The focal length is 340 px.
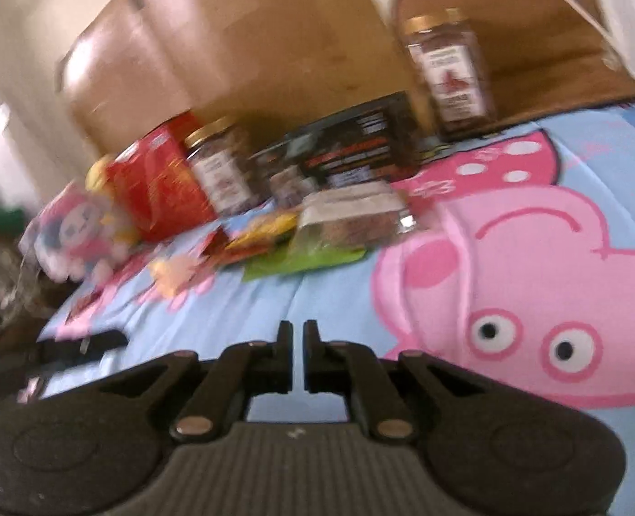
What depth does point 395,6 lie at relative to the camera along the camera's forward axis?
405 mm

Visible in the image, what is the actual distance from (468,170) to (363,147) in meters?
0.118

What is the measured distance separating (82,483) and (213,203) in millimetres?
523

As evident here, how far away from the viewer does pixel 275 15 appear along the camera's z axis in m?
0.452

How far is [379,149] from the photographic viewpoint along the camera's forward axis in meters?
0.347

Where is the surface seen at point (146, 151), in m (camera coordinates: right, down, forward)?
(-0.288, -0.181, 0.500)

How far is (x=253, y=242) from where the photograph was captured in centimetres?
27.5

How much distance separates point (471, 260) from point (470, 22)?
426 mm

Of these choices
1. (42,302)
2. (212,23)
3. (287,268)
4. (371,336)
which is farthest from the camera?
(42,302)

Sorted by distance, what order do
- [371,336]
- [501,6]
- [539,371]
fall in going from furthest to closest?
[501,6]
[371,336]
[539,371]

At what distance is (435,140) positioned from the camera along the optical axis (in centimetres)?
42.8

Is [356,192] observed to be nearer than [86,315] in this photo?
Yes

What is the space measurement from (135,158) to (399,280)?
51.1 centimetres

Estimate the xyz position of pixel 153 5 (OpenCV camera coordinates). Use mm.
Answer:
(-308, -488, 459)

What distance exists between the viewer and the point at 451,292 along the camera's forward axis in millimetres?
183

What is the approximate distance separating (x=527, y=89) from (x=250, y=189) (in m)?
0.467

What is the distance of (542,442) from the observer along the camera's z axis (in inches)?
1.77

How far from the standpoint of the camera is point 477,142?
0.345 m

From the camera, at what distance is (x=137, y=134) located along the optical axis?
0.637 meters

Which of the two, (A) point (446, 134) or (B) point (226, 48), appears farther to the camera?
(B) point (226, 48)

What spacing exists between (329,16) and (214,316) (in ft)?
1.573

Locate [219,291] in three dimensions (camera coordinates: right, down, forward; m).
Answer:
(-0.094, 0.032, 0.314)

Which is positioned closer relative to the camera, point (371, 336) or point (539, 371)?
point (539, 371)
